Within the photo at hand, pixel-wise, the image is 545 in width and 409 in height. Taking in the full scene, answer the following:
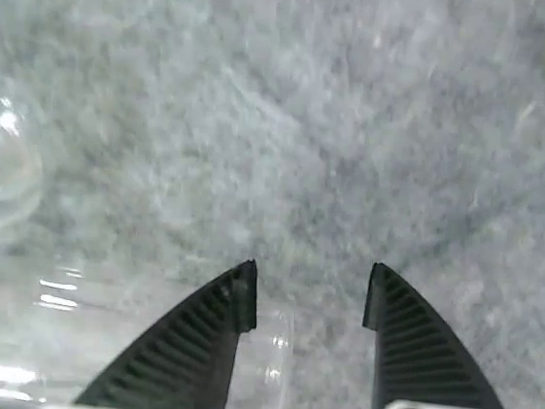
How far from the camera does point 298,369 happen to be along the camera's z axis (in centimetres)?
16.2

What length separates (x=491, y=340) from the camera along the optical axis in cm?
15.4

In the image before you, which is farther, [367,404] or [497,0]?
[367,404]

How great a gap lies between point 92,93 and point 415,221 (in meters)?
0.104

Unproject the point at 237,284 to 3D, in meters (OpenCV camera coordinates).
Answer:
(-0.010, 0.022, 0.122)

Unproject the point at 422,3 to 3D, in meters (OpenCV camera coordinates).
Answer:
(0.039, -0.053, 0.115)

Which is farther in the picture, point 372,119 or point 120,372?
point 372,119

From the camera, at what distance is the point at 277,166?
0.133 m

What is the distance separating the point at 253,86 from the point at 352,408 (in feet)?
0.409

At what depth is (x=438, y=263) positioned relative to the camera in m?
0.144

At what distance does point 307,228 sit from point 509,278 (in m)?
0.070

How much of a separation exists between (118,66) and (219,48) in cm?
2.9

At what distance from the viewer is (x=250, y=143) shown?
0.130m

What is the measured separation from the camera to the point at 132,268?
0.483ft

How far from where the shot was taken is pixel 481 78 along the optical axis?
122mm

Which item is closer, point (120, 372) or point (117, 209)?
point (120, 372)

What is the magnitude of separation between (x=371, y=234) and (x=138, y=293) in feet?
0.265

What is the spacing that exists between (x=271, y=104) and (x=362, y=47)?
0.029 meters

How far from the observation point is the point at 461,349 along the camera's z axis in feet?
0.312

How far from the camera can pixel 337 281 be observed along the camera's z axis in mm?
147

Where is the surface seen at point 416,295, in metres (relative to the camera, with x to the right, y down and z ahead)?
(0.038, 0.024, 0.116)
